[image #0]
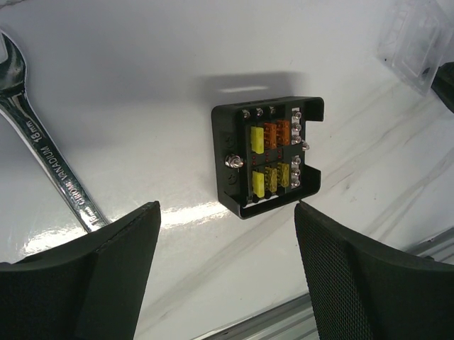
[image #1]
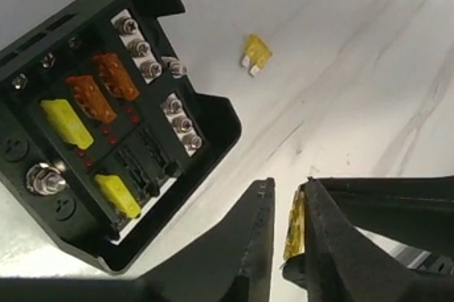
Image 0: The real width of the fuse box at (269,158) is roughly 79 mm.
